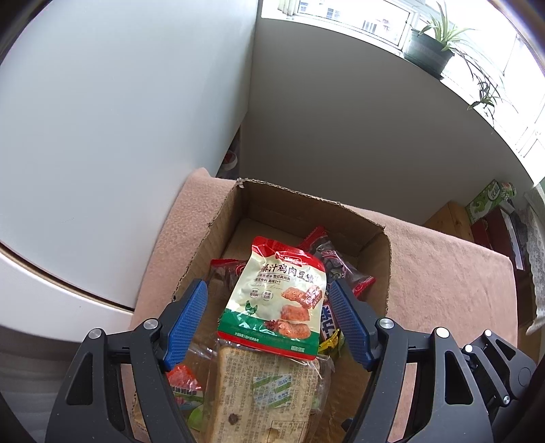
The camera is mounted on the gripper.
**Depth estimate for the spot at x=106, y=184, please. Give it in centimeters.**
roughly 12.6 centimeters

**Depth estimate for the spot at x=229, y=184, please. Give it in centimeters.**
roughly 27.5 centimeters

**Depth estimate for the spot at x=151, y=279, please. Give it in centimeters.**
roughly 20.0 centimeters

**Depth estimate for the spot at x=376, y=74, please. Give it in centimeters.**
roughly 40.2 centimeters

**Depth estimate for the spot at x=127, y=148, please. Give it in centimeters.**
roughly 14.1 centimeters

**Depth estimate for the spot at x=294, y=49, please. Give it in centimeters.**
roughly 39.6 centimeters

